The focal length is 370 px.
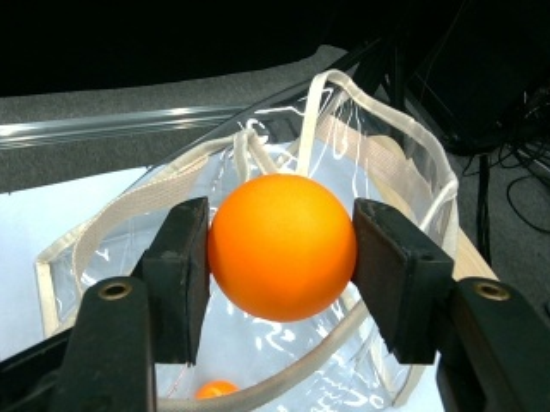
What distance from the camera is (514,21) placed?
1.247 metres

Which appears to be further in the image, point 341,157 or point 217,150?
point 341,157

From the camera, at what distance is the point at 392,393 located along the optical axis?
31.6cm

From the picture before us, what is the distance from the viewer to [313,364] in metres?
0.112

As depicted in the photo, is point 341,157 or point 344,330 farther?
point 341,157

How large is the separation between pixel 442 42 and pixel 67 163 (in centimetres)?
126.7

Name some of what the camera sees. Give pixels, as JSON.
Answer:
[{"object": "orange ball", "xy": [282, 248]}]

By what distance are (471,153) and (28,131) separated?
1.613 m

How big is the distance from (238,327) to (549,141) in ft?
6.277

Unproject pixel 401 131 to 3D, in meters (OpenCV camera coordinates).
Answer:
(0.105, -0.062, 0.319)

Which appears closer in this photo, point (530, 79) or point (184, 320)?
point (184, 320)

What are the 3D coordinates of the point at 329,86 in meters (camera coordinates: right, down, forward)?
(0.047, -0.105, 0.333)

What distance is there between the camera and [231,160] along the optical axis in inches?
9.95

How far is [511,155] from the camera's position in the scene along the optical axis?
5.351ft

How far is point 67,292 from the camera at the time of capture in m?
0.293

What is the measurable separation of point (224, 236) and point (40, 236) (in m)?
0.298

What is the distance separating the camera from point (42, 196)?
335mm

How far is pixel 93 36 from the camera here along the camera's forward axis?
102.0cm
